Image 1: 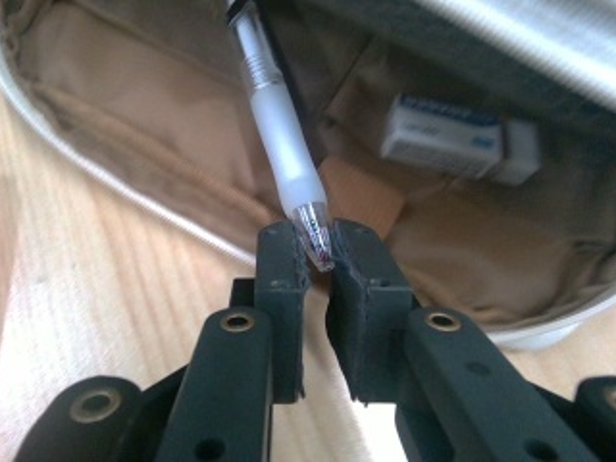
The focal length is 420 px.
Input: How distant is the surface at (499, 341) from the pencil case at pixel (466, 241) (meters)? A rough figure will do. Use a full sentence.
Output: Between the pencil case at pixel (466, 241) and the surface at (499, 341), the distance is 0.03 meters.
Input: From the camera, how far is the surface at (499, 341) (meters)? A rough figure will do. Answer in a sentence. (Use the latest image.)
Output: The distance from the camera to the surface at (499, 341) comes out to 0.11 meters.
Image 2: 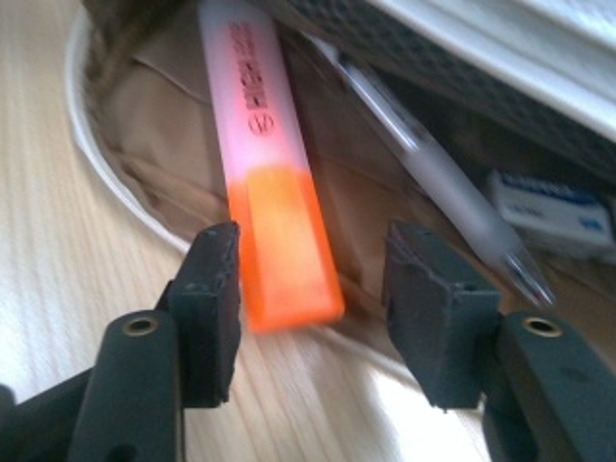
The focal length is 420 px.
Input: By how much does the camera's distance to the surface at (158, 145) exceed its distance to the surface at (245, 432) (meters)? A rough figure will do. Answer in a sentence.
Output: The depth of the surface at (158, 145) minus the depth of the surface at (245, 432) comes out to 0.02 meters.
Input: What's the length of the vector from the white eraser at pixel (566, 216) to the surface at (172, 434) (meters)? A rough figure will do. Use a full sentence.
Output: Going straight from the white eraser at pixel (566, 216) to the surface at (172, 434) covers 0.12 meters.
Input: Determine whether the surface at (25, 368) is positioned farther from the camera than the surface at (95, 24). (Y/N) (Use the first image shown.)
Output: N
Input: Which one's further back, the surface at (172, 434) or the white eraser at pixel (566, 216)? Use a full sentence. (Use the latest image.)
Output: Looking at the surface at (172, 434) and the white eraser at pixel (566, 216), the one further back is the white eraser at pixel (566, 216).
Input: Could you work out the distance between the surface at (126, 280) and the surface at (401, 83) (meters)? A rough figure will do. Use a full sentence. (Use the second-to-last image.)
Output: The segment joining the surface at (126, 280) and the surface at (401, 83) has a length of 0.11 meters.
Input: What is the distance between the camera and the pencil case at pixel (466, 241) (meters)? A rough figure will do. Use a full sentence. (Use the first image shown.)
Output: Looking through the camera, the pencil case at pixel (466, 241) is about 0.12 meters away.
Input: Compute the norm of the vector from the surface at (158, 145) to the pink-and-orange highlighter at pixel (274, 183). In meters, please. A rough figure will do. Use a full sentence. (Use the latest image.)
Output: A straight line from the surface at (158, 145) to the pink-and-orange highlighter at pixel (274, 183) would be 0.05 meters long.
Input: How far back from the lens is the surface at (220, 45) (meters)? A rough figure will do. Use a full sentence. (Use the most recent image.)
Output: The distance from the camera to the surface at (220, 45) is 0.14 meters.
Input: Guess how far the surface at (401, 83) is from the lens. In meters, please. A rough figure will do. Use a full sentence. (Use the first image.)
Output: The image puts the surface at (401, 83) at a depth of 0.14 meters.
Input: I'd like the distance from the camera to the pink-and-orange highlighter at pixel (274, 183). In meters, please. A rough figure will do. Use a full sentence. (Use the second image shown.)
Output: The z-distance from the camera to the pink-and-orange highlighter at pixel (274, 183) is 0.10 meters.
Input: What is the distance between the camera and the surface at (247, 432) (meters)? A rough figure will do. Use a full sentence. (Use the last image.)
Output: The surface at (247, 432) appears at a camera distance of 0.11 meters.
